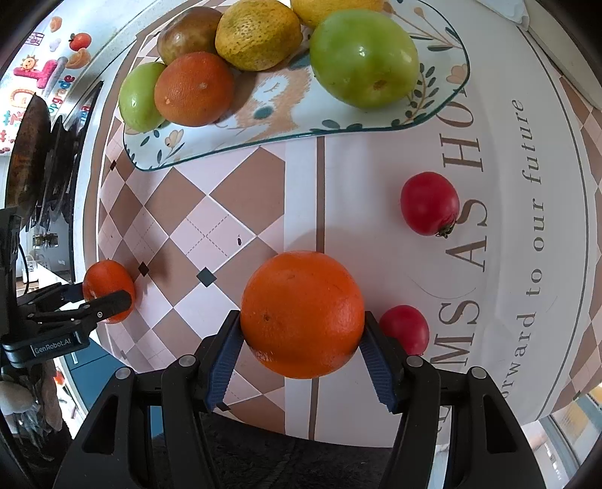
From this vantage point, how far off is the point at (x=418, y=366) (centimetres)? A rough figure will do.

7 centimetres.

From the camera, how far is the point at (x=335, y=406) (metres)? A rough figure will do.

0.14 metres.

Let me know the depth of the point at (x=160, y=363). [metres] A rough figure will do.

0.19 metres.

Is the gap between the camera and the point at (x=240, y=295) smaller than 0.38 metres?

Yes.

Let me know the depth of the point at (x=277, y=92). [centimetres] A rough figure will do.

13 centimetres.

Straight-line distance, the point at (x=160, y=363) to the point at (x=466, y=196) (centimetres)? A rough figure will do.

30 centimetres.

